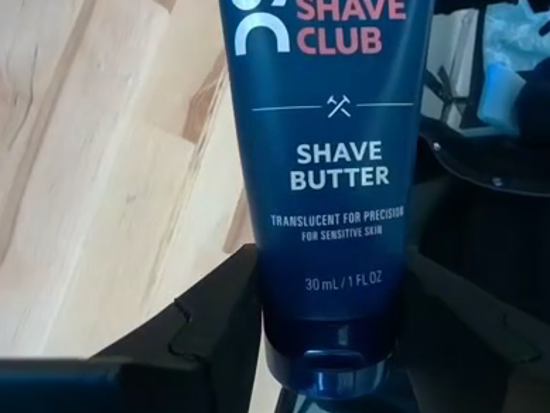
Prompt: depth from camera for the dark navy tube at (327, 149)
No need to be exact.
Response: From the lens, the dark navy tube at (327, 149) is about 0.08 m away.

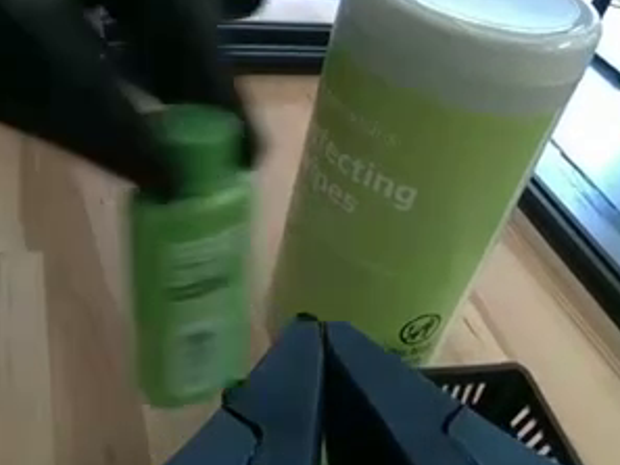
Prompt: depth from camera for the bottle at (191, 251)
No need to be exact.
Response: From the lens, the bottle at (191, 251) is about 0.17 m away.

